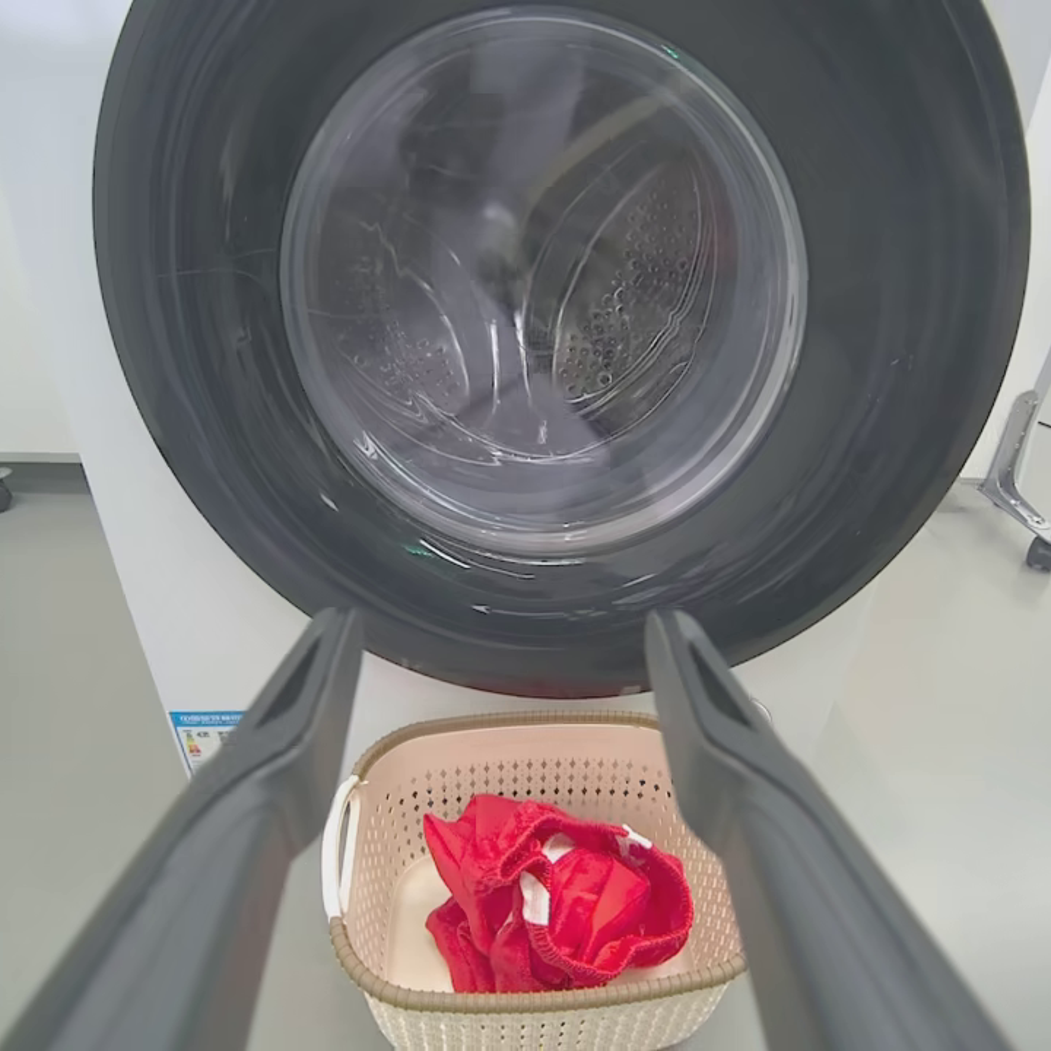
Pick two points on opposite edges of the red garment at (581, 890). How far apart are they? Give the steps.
Actual size ≈ 15.0 cm
Opposite edges: (453, 894), (688, 888)
Apparent size = √((688 - 453)² + (894 - 888)²) = 235 px
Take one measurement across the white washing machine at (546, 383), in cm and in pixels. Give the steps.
Actual size ≈ 51.4 cm
Opposite edges: (59, 383), (999, 383)
Apparent size = 999 - 59 = 940 px
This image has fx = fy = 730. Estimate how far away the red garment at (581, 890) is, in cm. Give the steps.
Distance from the camera = focal length · actual size / apparent size = 730 · 15.0 / 235 = 46.6 cm
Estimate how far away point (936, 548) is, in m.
1.085
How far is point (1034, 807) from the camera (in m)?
0.671
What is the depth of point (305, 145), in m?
0.385
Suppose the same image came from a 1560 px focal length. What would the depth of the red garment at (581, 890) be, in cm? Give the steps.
Distance from the camera = focal length · actual size / apparent size = 1560 · 15.0 / 235 = 99.6 cm
